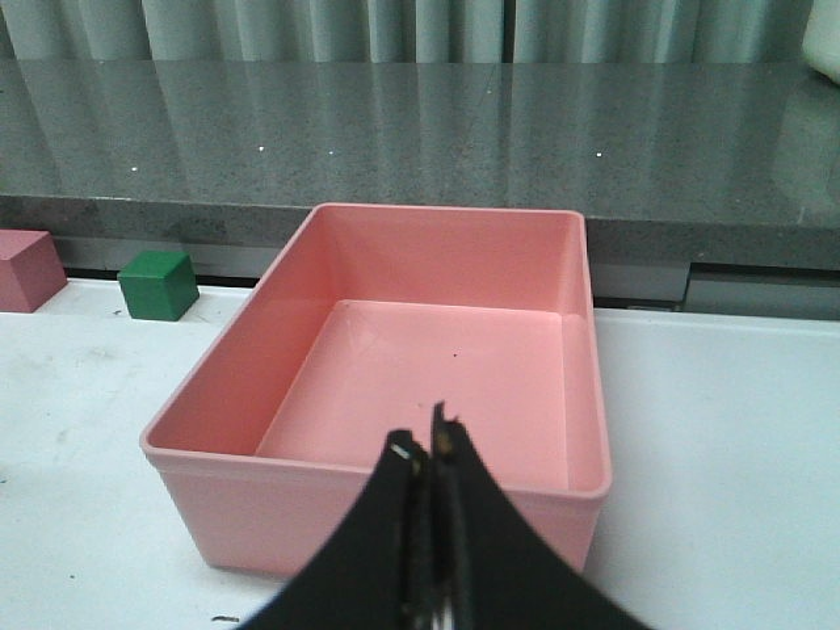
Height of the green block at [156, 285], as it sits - 5cm
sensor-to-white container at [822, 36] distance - 90cm
